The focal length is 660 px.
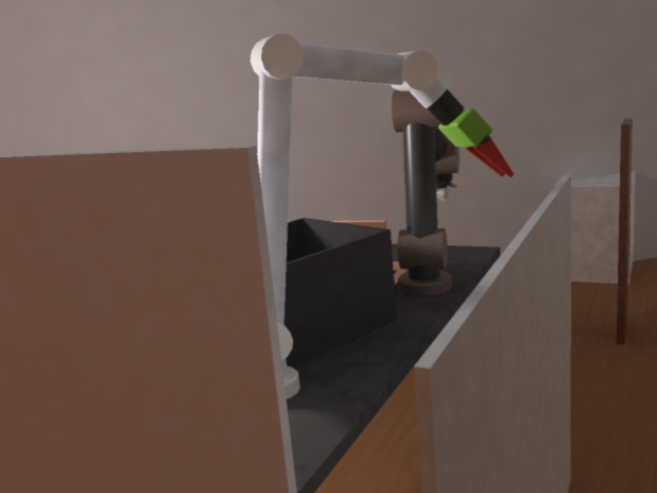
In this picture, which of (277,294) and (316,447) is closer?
(316,447)

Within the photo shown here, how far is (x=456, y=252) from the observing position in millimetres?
2082

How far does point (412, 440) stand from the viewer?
2.54m

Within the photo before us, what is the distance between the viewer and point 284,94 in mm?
1126

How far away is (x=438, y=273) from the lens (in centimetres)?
173.9

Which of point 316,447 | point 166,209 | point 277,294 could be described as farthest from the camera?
point 277,294

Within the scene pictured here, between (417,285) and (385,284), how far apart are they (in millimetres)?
201

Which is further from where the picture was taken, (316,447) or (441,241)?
(441,241)

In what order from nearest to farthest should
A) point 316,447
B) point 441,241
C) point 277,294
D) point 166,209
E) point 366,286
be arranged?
point 166,209 → point 316,447 → point 277,294 → point 366,286 → point 441,241

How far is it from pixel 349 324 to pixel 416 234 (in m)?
0.36

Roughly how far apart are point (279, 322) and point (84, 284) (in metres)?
0.37

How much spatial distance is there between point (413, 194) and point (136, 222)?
0.93 metres

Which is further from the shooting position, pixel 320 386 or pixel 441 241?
pixel 441 241

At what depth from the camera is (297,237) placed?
1.71m

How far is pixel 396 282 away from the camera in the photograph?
1810 mm

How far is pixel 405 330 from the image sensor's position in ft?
4.92

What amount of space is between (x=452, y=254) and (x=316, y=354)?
0.81 meters

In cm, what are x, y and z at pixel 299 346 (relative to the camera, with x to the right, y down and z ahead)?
(-5.9, 20.6, 136.2)

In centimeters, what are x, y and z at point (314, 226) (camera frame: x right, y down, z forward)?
(-3.5, -5.0, 168.9)

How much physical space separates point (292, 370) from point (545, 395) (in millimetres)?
714

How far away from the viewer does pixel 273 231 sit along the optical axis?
45.99 inches

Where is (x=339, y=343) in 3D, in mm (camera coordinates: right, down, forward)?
(23, 211, 1442)

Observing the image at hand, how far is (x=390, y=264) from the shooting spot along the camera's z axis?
5.016 ft
